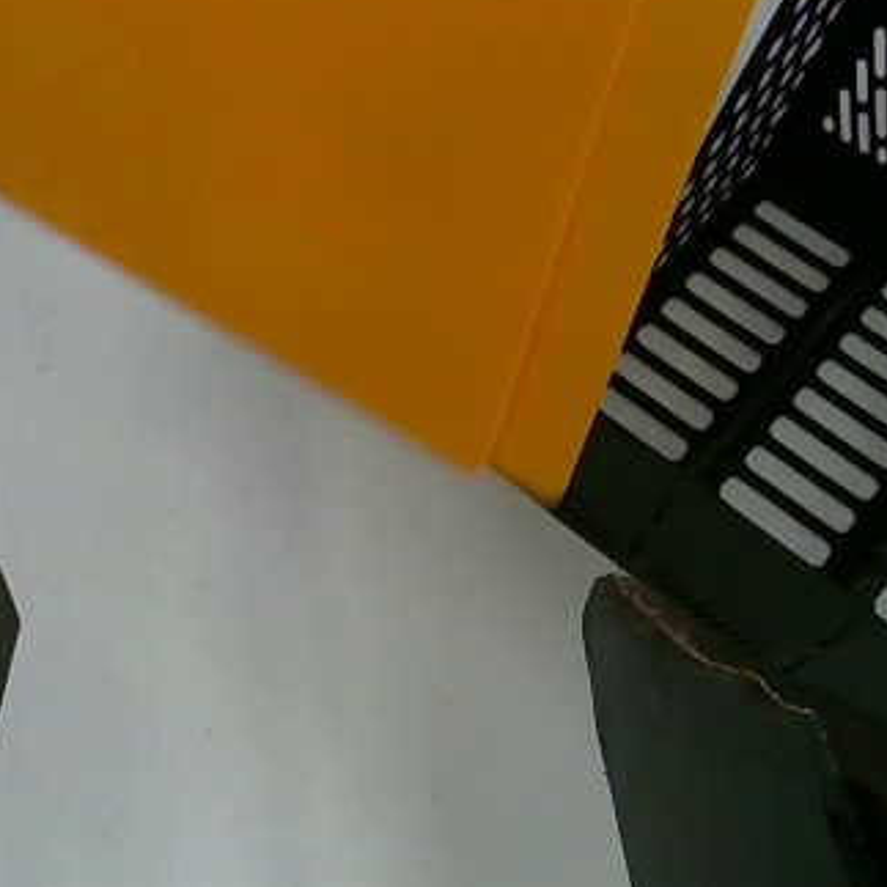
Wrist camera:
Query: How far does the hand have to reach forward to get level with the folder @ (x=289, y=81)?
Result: Around 0.102 m
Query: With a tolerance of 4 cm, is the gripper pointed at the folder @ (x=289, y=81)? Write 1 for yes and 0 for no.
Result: 1
